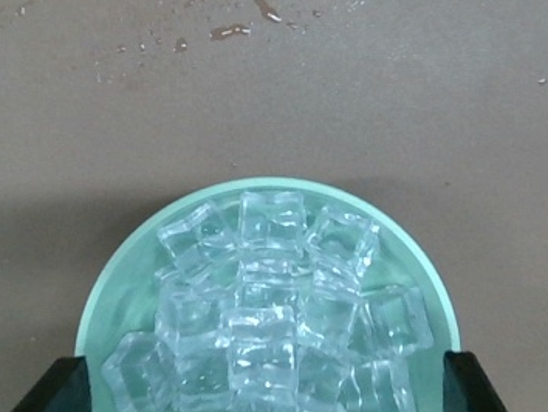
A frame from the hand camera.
distance left right from fingers to the ice at (267, 347)? Tell me briefly.
Answer:
Estimate: 0.003 m to the left.
How far does the arm still need to advance before the fingertips are even with the ice at (267, 347)? Tell me briefly.
Answer:
Something like 0.054 m.
